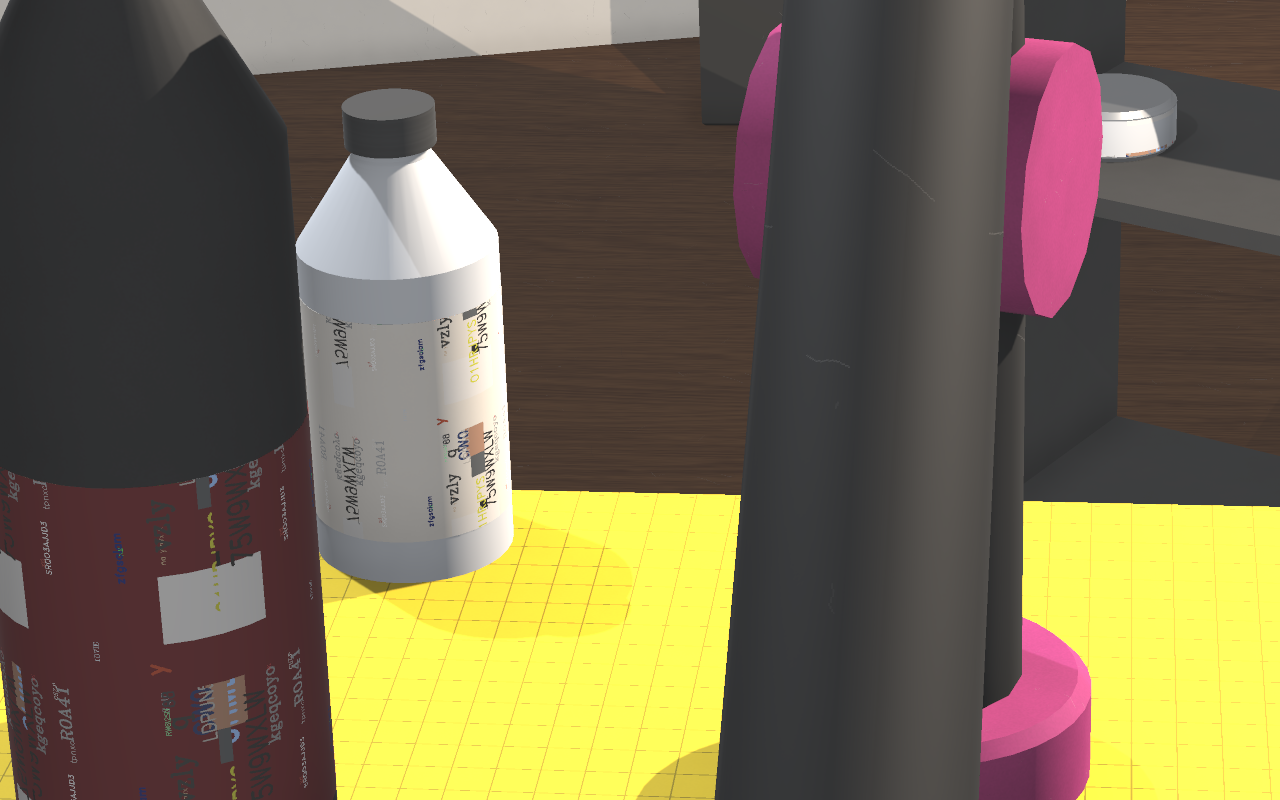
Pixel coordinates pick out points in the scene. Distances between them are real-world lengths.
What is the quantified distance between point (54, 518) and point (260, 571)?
0.06 meters

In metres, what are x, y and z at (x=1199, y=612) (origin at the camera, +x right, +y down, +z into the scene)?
(0.180, 0.068, 1.214)

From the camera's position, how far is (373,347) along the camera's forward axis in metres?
1.22

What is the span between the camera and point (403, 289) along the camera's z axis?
1.21 meters

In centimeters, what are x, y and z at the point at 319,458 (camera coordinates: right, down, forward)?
(-10.6, 1.9, 125.1)

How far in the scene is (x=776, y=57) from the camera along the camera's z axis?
1.03 m

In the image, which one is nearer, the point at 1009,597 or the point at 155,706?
the point at 155,706

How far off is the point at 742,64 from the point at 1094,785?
10.249 ft

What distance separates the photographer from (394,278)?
1207mm

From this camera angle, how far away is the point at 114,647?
982 mm

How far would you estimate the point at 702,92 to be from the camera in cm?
422.2

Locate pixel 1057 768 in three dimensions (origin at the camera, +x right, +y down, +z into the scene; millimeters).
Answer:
(120, 106, 1087)

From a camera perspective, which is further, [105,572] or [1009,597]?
[1009,597]

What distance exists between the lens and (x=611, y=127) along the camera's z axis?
4.25 m

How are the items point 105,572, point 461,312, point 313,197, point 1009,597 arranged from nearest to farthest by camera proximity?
1. point 105,572
2. point 1009,597
3. point 461,312
4. point 313,197

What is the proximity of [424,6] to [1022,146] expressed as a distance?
11.459ft

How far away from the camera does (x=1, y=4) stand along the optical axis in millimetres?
4364

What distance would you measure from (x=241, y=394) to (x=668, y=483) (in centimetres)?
243.5

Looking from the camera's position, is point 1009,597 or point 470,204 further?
point 470,204

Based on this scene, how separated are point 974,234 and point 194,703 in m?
0.25

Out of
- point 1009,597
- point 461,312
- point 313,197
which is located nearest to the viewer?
point 1009,597

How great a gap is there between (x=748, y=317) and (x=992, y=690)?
265.2 centimetres

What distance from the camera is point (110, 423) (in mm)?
955
